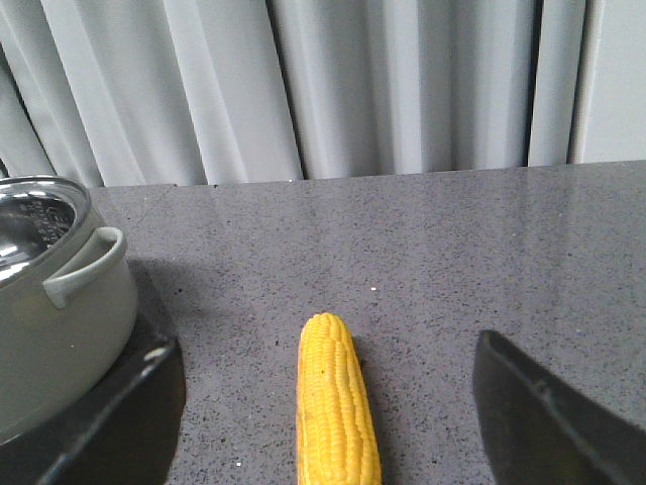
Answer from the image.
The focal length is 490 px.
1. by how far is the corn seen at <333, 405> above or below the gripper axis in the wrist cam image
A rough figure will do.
down 14 centimetres
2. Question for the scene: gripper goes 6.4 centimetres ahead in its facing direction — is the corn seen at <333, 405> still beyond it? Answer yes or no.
yes
